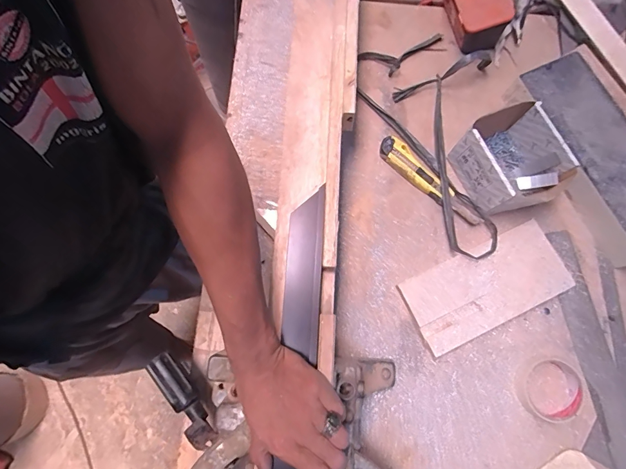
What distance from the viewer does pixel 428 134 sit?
2.025ft

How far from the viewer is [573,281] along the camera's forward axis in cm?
55.6

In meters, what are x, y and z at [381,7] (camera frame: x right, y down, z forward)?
(0.125, -0.415, 0.673)

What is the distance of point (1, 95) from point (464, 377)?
59.0cm

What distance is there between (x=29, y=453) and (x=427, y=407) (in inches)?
51.86

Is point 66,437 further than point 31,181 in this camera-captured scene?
Yes

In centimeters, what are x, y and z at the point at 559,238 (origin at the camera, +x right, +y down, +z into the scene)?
(39.1, 0.7, 58.3)

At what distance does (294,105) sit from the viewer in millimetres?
527

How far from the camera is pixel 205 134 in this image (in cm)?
31.0

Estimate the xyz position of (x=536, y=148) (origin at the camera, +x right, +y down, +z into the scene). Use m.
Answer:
(0.351, -0.135, 0.578)

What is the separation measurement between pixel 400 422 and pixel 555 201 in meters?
0.425

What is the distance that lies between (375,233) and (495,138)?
0.263 m

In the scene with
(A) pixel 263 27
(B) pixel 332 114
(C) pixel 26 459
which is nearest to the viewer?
(B) pixel 332 114

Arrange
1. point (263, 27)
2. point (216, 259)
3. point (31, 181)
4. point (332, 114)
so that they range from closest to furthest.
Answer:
1. point (31, 181)
2. point (216, 259)
3. point (332, 114)
4. point (263, 27)

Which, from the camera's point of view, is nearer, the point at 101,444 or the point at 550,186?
the point at 550,186

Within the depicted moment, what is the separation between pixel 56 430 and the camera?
1.186 m

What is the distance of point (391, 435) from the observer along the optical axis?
1.703ft

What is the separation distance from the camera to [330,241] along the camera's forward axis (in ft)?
1.532

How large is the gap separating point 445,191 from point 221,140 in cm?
39.1

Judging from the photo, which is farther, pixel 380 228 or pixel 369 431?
pixel 380 228

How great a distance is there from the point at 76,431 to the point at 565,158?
1.508 m

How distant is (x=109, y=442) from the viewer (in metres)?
1.196

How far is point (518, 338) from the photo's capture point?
552 millimetres
